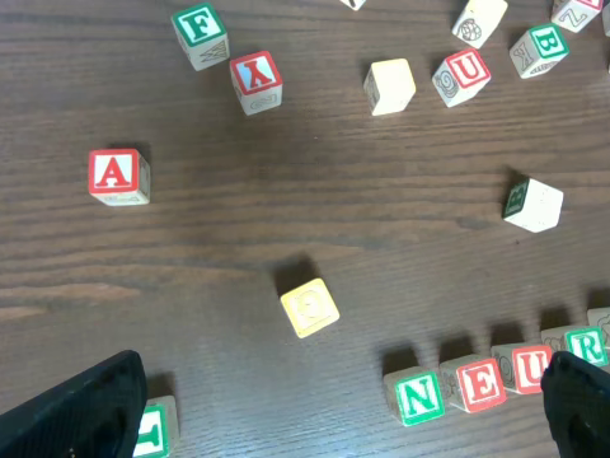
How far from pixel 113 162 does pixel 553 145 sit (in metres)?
0.350

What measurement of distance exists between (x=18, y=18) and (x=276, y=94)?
0.202 m

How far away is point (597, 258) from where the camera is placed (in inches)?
12.86

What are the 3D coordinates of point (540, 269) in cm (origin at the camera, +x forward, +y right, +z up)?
(32.1, 19.3, -3.3)

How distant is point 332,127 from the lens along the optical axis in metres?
0.330

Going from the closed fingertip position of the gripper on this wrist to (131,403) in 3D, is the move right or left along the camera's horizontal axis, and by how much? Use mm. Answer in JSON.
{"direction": "left", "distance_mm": 46}

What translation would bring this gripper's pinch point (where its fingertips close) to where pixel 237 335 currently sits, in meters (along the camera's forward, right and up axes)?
(0.198, -0.054, -0.040)

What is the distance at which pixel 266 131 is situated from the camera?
12.80 inches

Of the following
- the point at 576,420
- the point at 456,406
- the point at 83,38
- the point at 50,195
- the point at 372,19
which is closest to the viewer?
the point at 576,420

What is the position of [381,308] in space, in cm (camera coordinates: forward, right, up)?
(30.4, 5.8, -5.9)

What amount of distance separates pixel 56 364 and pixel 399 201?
263 millimetres

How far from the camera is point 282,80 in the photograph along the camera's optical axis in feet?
1.099

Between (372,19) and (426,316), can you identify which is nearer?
(426,316)

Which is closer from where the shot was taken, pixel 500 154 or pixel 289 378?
pixel 289 378

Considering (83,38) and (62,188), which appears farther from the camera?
(83,38)

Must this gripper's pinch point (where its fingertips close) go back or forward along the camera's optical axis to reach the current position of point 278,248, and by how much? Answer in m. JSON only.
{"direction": "forward", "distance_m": 0.213}

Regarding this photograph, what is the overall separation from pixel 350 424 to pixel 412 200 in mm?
172

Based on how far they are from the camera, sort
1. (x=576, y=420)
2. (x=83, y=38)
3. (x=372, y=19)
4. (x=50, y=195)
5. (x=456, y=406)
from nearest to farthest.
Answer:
1. (x=576, y=420)
2. (x=456, y=406)
3. (x=50, y=195)
4. (x=83, y=38)
5. (x=372, y=19)

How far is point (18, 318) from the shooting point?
0.284m

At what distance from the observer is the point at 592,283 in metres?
0.322

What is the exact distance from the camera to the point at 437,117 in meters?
0.340

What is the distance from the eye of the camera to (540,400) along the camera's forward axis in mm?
300

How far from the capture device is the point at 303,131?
12.90 inches

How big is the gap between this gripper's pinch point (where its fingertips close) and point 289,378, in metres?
0.208

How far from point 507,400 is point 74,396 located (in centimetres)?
31.0

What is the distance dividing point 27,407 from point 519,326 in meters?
0.324

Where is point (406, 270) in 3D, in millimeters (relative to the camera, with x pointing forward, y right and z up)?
(312, 78, -32)
